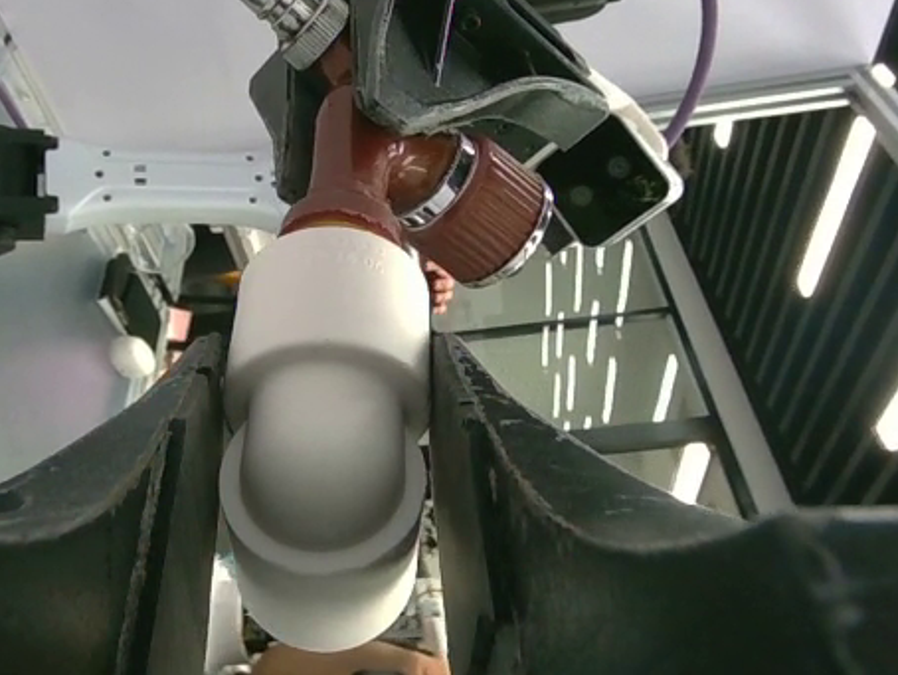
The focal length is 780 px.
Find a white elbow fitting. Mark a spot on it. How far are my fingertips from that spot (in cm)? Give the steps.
Where the fingertips would meet: at (329, 340), depth ≈ 14.9 cm
White elbow fitting: at (321, 478), depth ≈ 11.6 cm
Forward = object depth − fingertip depth = 11.6 − 14.9 = -3.3 cm
Right of the fingertips ≈ -0.1 cm
Down from the fingertips ≈ 1.6 cm
Straight-line distance = √(forward² + right² + down²) = √((-3.3)² + (-0.1)² + 1.6²) = 3.7 cm
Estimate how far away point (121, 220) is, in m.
0.586
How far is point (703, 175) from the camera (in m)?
4.293
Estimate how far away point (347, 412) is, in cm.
11.9
